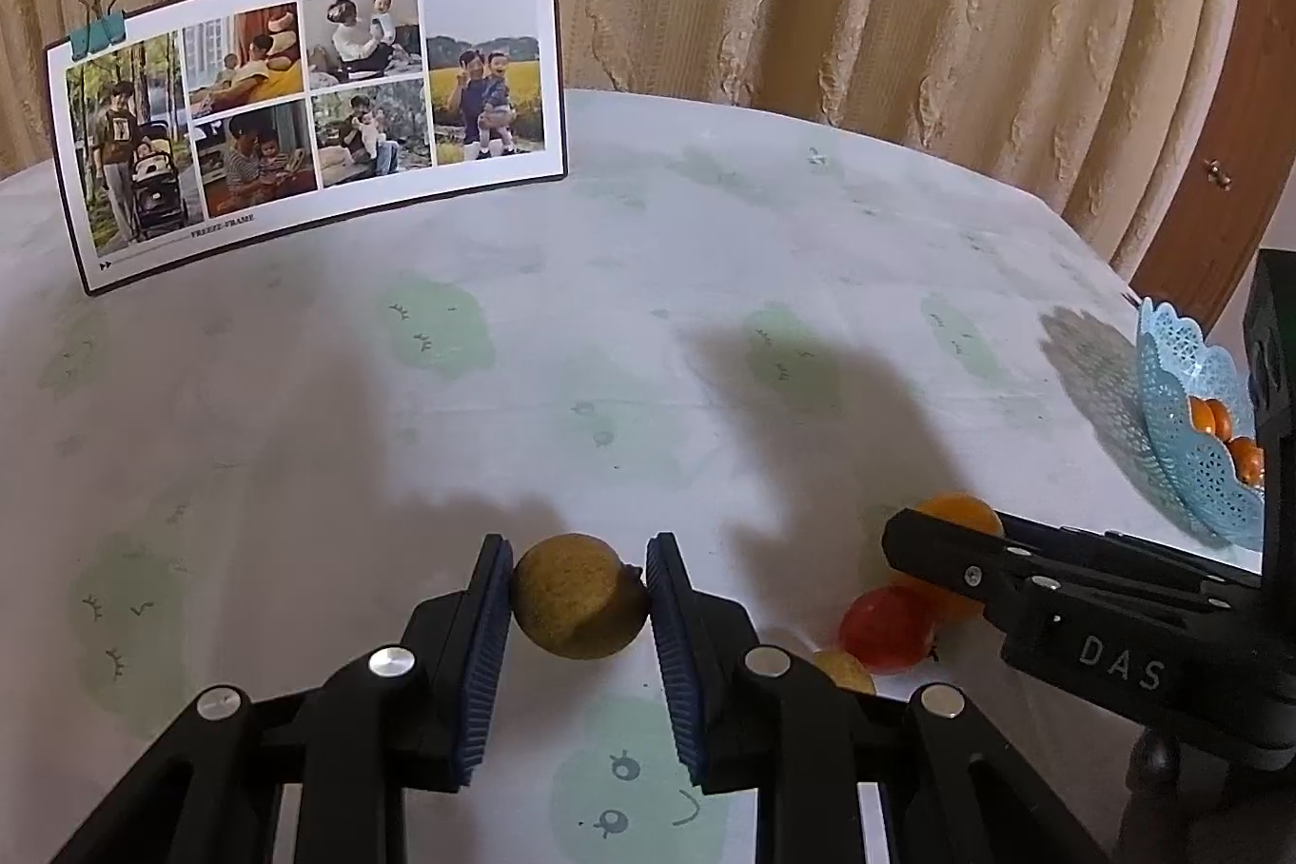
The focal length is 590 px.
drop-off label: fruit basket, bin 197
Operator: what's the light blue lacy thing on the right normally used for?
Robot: holding fruit or snacks
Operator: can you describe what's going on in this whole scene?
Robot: a black gripper is working over a table covered with a pale cloth that has green cartoon faces on it, and there's some fruit around. a board of family photos stands at the back, with a light blue lacy basket off to the right. beige curtains and a brown wooden door are in the background.
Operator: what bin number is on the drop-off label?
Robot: the label says bin 197.
Operator: Where along the depth axis is the brownish-yellow fruit at [579, 608], counting from the camera?
Robot: 4.1 inches.
Operator: Tell me the distance from the camera to the red tomato at [888, 627].
Robot: Maybe 5.4 inches.
Operator: What's the minimum gripper opening that fits around the brownish-yellow fruit at [579, 608]?
Robot: About 1.1 inches.
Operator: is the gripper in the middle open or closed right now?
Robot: it's partly closed, with its jaws around a round brownish-yellow fruit.
